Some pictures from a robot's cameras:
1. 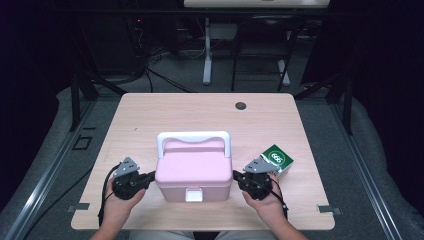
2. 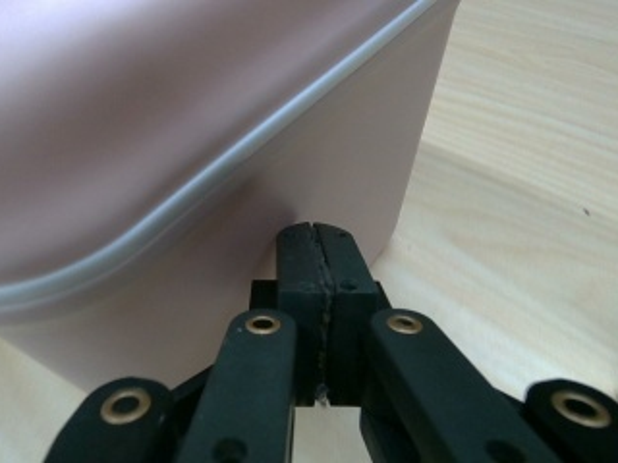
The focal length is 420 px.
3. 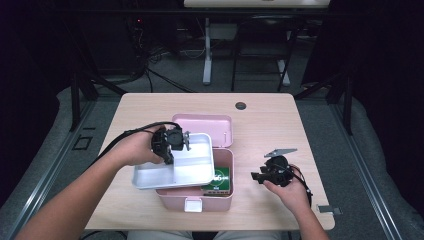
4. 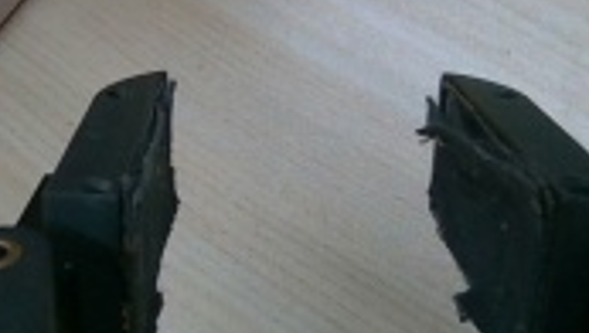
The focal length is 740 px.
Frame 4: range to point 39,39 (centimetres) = 17
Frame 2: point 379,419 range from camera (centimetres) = 7
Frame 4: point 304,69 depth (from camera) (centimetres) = 16
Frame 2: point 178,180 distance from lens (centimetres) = 7
